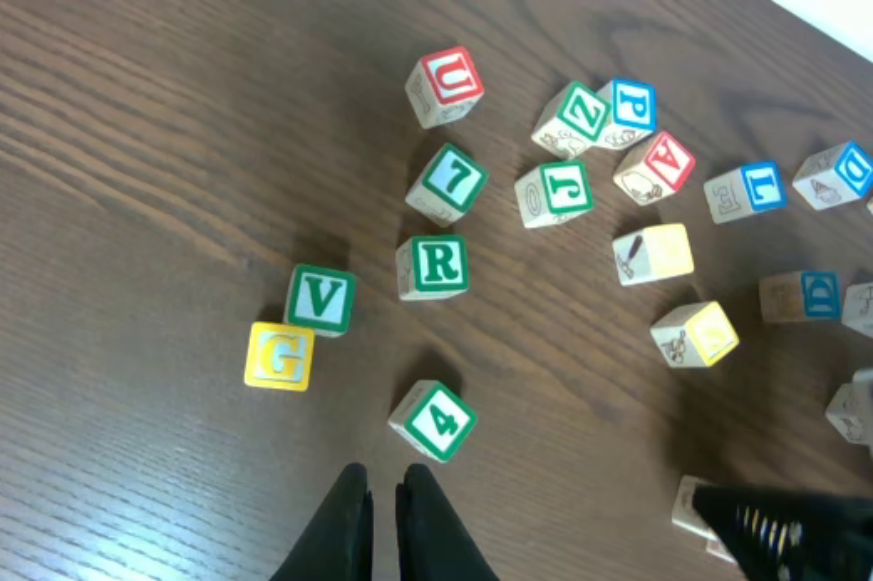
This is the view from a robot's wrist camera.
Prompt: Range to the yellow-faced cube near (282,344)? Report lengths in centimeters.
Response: 26.1 cm

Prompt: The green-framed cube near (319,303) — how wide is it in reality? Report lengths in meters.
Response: 0.032 m

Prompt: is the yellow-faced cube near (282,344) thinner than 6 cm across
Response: Yes

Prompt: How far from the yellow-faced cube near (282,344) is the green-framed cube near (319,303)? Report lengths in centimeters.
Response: 2.6 cm

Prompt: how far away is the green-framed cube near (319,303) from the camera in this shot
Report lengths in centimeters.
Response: 26.7 cm

